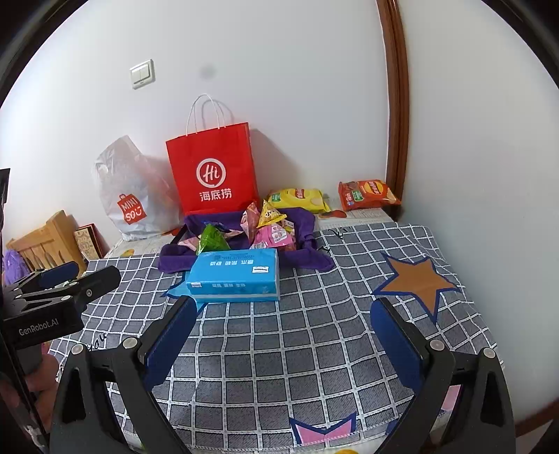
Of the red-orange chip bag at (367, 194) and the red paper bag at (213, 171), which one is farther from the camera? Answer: The red-orange chip bag is more distant.
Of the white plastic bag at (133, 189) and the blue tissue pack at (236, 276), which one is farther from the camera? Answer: The white plastic bag is more distant.
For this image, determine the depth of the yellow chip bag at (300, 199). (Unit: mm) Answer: Somewhere near 617 mm.
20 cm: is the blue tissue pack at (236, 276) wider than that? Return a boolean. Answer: False
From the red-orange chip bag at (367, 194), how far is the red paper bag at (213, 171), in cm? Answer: The distance is about 45.8 cm.
